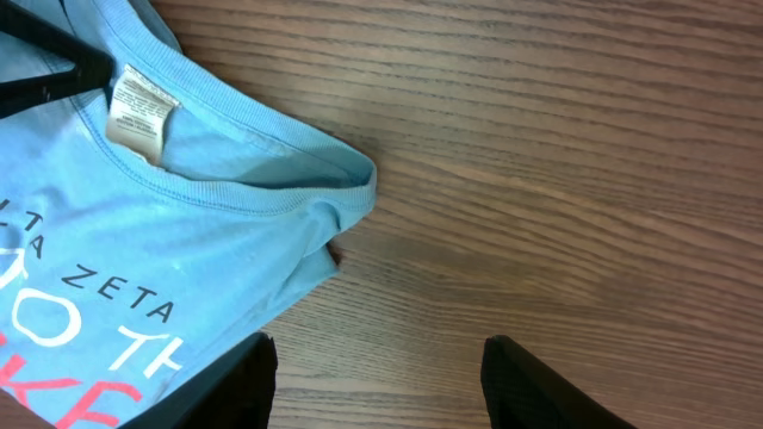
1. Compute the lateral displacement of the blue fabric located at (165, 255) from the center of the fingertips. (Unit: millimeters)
left: 135
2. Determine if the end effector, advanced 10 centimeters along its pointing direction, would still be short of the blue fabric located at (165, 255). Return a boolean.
true
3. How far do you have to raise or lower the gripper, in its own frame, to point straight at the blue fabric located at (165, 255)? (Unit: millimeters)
down: 54
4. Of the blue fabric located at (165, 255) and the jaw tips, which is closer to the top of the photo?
the blue fabric located at (165, 255)
